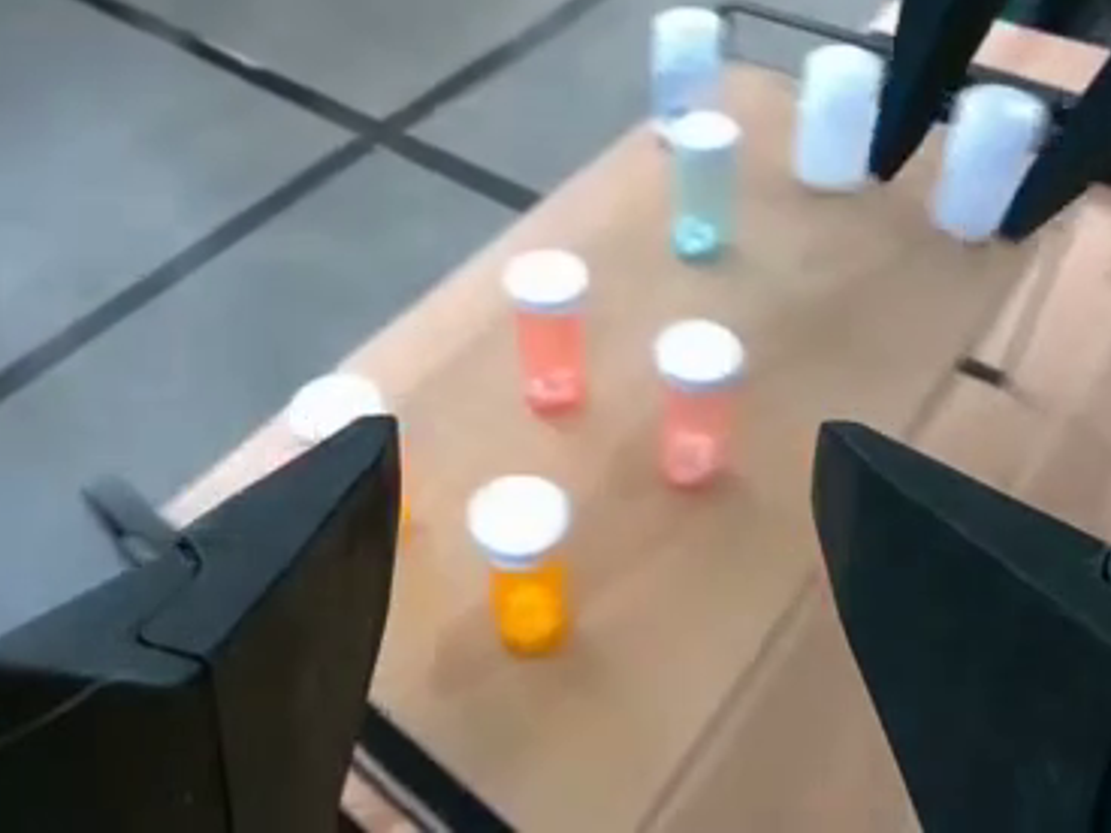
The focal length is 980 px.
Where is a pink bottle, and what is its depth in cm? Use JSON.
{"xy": [695, 351], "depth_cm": 31.1}
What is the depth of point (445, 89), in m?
2.49
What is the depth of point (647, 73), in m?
2.48
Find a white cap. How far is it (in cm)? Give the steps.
Pixel: (514, 514)
Edge pixels: (469, 522), (569, 522)
Size in the image = 569 − 469 = 100 px
Real size ≈ 2.8 cm
Distance = focal length × real size / size in the image = 980 × 2.8 / 100 = 27.4 cm
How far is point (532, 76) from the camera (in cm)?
250.1
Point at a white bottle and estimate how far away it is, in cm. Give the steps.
Pixel: (843, 73)
Edge pixels: (826, 190), (847, 46)
Size in the image = √((847 − 826)² + (190 − 46)²) = 146 px
Real size ≈ 6.7 cm
Distance = focal length × real size / size in the image = 980 × 6.7 / 146 = 45.0 cm
